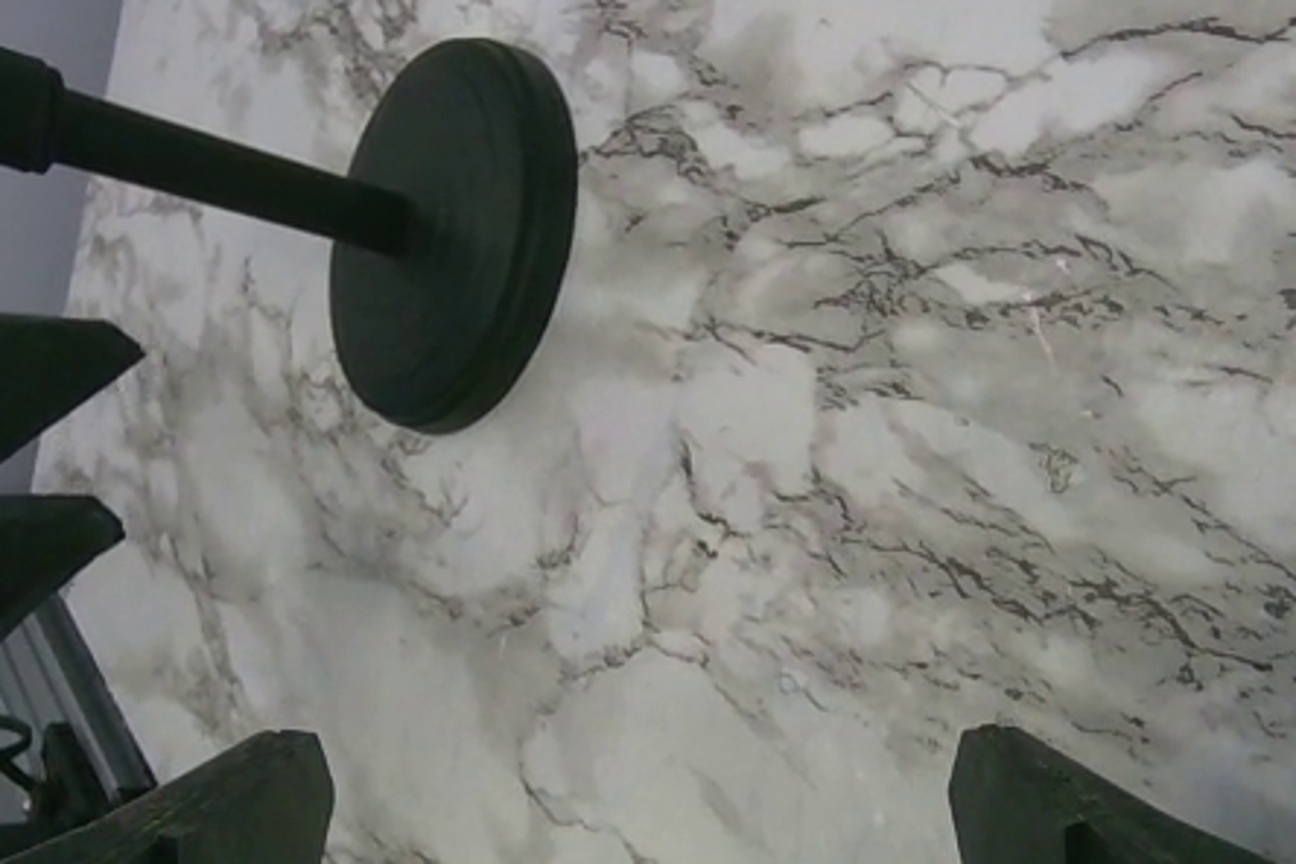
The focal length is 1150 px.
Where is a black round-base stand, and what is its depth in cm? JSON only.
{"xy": [439, 319], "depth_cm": 31.0}
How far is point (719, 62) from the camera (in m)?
0.256
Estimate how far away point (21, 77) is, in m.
0.247
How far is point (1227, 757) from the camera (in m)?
0.168
